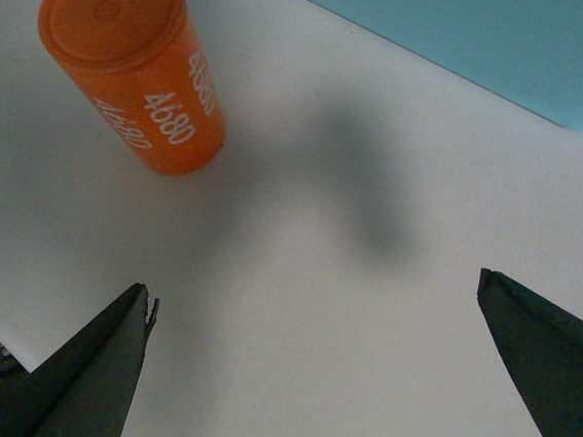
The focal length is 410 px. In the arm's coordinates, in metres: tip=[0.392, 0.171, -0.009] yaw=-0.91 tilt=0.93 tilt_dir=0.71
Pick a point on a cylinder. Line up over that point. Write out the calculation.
Cylinder: at (134, 62)
Going straight down, the gripper lands at: (293, 319)
Error right in the picture ≈ -0.046 m
Error up in the picture ≈ 0.063 m
Picture right, in the arm's axes = (cos(yaw), sin(yaw)) = (cos(-0.91), sin(-0.91)) = (0.614, -0.790)
Picture up, in the arm's axes = (-sin(yaw), cos(yaw)) = (0.790, 0.614)
Move = error right · picture right + error up · picture up = -0.046 · (0.614, -0.790) + 0.063 · (0.790, 0.614) = (0.022, 0.075) m
New position = tip + move = (0.392, 0.171) + (0.022, 0.075) = (0.414, 0.246) m
Length of the move = √(0.022² + 0.075²) = 0.078 m
Already lined up (within 0.02 m)? 0.078 ≥ 0.02, so no
